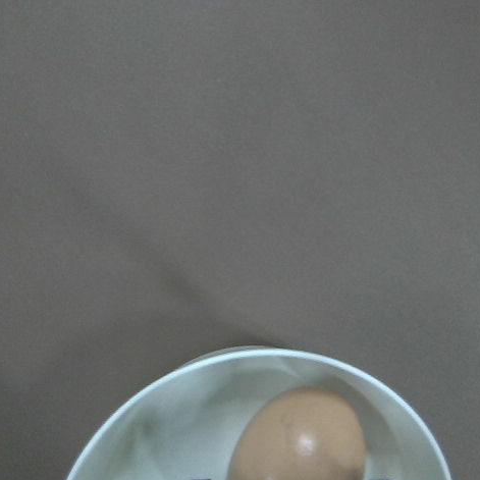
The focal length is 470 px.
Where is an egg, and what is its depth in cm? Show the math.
Position in the image: (300, 438)
Opposite edges: (241, 438), (364, 438)
Size in pixels = 364 - 241 = 123 px
True size ≈ 4.0 cm
Distance = focal length * true size / size in pixels = 470 * 4.0 / 123 = 15.3 cm
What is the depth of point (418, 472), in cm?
15.5
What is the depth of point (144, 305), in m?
0.173
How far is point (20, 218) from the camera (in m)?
0.166
